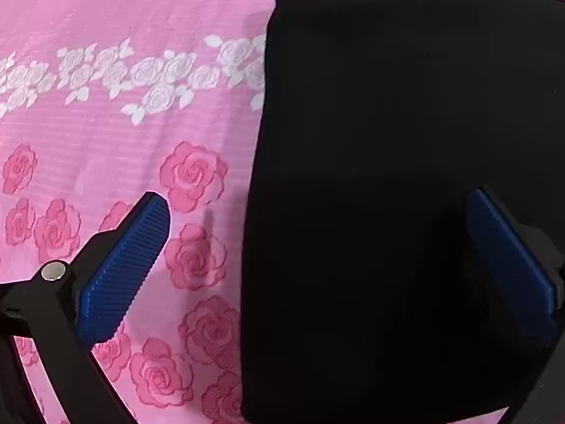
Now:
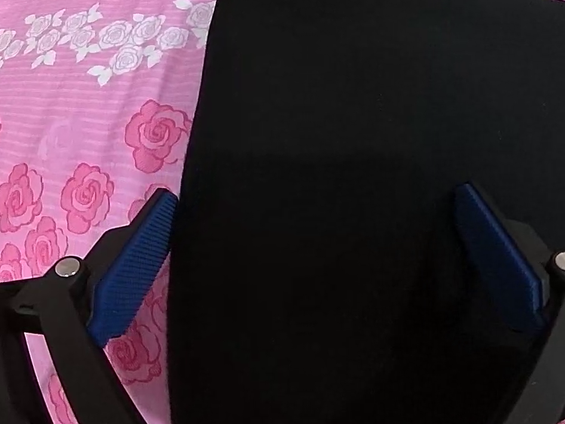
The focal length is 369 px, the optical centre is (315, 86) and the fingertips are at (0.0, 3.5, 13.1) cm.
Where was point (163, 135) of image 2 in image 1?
[197, 176]
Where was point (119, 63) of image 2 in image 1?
[152, 102]
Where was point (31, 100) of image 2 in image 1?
[66, 136]
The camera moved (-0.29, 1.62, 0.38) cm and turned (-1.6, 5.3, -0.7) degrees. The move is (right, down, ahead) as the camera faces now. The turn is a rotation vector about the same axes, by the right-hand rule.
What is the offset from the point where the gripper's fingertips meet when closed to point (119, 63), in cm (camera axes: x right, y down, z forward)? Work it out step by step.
Same point in image 1: (152, 102)
Lens distortion: too large to triangulate
Estimated depth ≈ 20.0 cm
Right of the camera ≈ -11.8 cm
Down from the camera ≈ -1.4 cm
Offset = (right, down, depth) - fingertips = (-11.8, -1.4, 20.0) - (0.0, 3.5, 13.1) = (-11.8, -4.9, 6.9) cm
Between the fingers? no
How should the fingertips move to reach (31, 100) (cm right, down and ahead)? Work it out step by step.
Same point in image 1: (66, 136)
Lens distortion: too large to triangulate
Estimated depth ≈ 18.1 cm
Right of the camera ≈ -17.9 cm
Down from the camera ≈ 0.9 cm
Offset = (right, down, depth) - fingertips = (-17.9, 0.9, 18.1) - (0.0, 3.5, 13.1) = (-17.9, -2.6, 5.0) cm
Between the fingers? no
